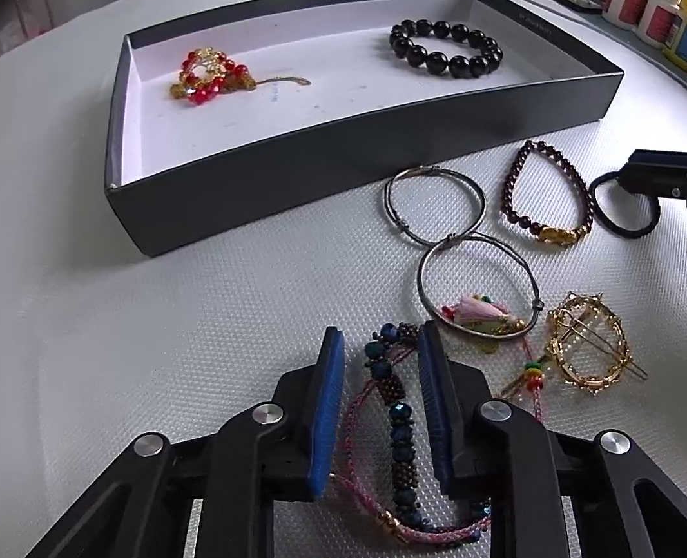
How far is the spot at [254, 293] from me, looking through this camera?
14.9 cm, roughly.
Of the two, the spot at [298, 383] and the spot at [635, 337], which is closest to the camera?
That's the spot at [298, 383].
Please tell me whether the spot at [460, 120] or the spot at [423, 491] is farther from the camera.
The spot at [460, 120].
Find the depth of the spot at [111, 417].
It's roughly 12.0 cm from the lens.
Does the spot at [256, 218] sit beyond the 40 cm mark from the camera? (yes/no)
No
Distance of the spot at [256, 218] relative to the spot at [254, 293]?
They're about 3.5 cm apart.
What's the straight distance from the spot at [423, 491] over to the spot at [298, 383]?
Just about 5.6 cm.
